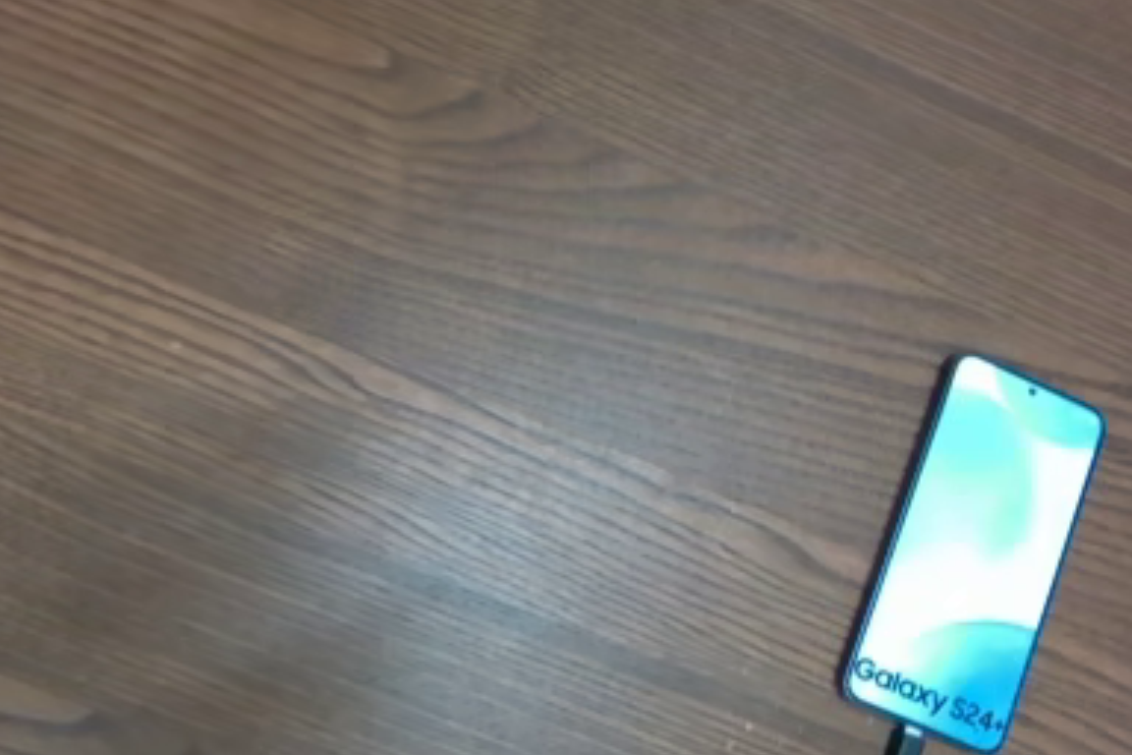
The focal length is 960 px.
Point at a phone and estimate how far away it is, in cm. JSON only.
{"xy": [1000, 473], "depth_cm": 40.3}
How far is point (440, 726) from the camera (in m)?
0.372
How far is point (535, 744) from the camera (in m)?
0.376
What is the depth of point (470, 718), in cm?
37.3
